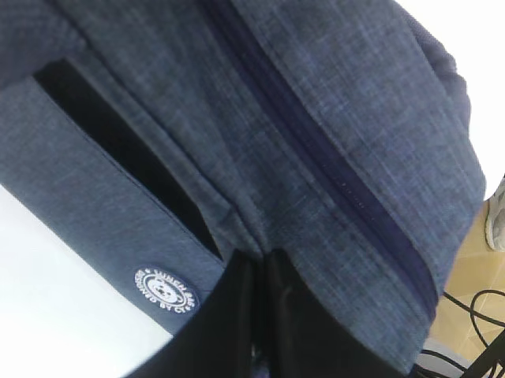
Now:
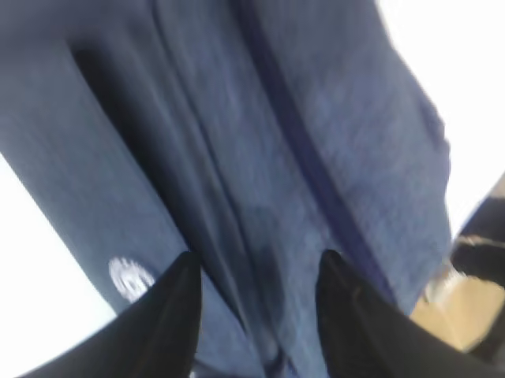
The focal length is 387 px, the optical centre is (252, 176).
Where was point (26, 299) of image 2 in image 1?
[63, 312]
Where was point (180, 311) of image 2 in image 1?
on the gripper
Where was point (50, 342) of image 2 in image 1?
[97, 349]
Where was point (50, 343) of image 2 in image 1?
[98, 350]
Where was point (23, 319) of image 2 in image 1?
[64, 332]
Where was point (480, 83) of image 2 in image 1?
out of view
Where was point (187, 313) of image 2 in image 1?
on the gripper
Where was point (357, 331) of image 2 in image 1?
on the gripper
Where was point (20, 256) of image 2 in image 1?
[46, 270]
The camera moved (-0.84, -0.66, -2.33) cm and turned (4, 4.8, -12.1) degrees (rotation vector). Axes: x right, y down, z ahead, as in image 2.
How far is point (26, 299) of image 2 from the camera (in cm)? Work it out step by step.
Match in image 1: (63, 312)
Lens distortion: small
Corrected for the turn = (63, 312) rotated by (-4, -4.8, 12.1) degrees = (-14, 301)
Shift in x = -14 − 26 = -40 px
Pixels from centre = -14 − 252 = -266 px
Depth = (focal length × move right − pixels from centre × move ahead) / shift = (387 × (-0.84) − (-266) × (-2.33)) / (-40) = (-325.08 − 619.78) / (-40) = -944.86 / (-40) = 23.6 cm
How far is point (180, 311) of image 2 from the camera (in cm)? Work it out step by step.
Match in image 1: it moves with the camera, so can't triangulate
Estimated depth ≈ 8.9 cm
